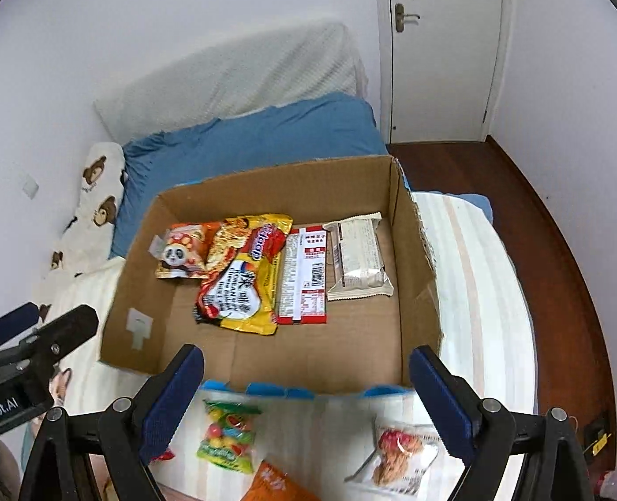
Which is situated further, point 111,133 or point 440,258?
point 111,133

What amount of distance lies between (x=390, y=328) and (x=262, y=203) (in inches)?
8.88

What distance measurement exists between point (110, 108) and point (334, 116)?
131.1 centimetres

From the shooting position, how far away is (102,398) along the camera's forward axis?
0.275 meters

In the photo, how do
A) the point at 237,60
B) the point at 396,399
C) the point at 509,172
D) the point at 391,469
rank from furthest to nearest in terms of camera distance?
the point at 509,172 > the point at 237,60 > the point at 396,399 > the point at 391,469

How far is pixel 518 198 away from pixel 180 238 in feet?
6.016

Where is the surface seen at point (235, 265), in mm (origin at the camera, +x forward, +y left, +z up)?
(326, 89, -18)

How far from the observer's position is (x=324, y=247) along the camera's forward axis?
347 mm

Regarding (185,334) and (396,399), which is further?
(185,334)

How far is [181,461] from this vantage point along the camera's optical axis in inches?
9.17

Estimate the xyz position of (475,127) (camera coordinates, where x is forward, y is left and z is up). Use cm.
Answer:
(157.2, -121.1, 92.2)

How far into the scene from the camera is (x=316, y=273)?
0.330m

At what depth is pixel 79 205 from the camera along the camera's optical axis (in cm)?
98.4

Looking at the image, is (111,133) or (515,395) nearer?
(515,395)

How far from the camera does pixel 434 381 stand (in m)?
0.081

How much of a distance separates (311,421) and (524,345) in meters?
0.257

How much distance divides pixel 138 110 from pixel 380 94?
4.684 ft

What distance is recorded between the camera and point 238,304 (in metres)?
0.308

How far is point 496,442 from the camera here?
0.151 feet

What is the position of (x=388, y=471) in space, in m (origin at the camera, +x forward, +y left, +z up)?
(0.182, -0.076, -0.202)

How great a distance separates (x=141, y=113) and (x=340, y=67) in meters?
1.144

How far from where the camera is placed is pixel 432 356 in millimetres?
93

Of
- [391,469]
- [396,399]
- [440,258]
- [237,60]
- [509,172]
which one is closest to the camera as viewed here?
[391,469]
